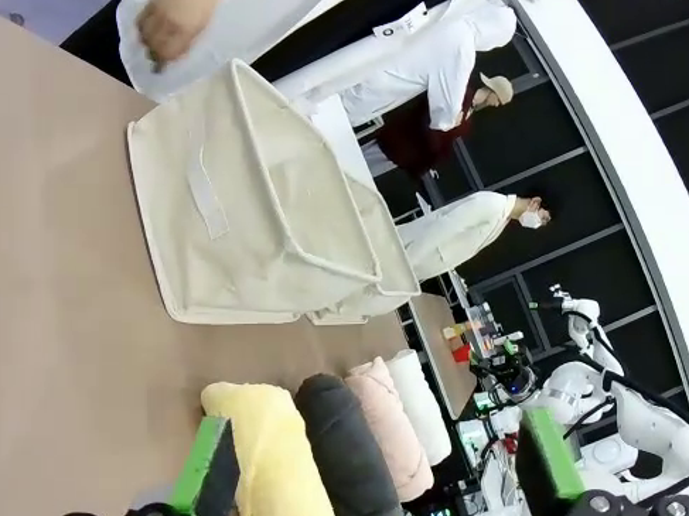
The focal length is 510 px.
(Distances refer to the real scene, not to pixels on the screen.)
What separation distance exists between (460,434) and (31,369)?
2.014 metres

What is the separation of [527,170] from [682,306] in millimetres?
1829

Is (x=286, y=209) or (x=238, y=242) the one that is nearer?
(x=238, y=242)

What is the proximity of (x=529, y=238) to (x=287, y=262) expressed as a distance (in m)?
4.268

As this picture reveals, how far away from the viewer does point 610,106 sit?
3966 millimetres

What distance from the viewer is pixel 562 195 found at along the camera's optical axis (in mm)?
4254

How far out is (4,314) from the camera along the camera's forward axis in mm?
273

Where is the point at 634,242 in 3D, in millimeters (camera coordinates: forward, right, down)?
(4005, 2532, -160)

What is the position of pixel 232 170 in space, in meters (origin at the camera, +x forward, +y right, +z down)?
(0.434, -0.097, -0.076)

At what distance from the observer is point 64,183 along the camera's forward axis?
37.2cm

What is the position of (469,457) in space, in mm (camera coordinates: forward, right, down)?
(1999, 518, 836)

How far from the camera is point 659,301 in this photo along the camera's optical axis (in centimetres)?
390.0

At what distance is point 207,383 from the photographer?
0.448m

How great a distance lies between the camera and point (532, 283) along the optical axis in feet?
14.187

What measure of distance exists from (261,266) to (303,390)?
0.660ft

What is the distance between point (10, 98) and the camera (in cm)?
33.6

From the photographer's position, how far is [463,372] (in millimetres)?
2529

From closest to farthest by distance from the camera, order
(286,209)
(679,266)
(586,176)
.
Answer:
(286,209), (679,266), (586,176)

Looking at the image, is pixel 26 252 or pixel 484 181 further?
pixel 484 181

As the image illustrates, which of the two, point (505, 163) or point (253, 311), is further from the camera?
point (505, 163)

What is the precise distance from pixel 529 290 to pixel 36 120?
4409mm

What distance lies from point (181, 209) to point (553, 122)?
14.724 ft

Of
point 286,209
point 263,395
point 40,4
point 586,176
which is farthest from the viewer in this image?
point 586,176
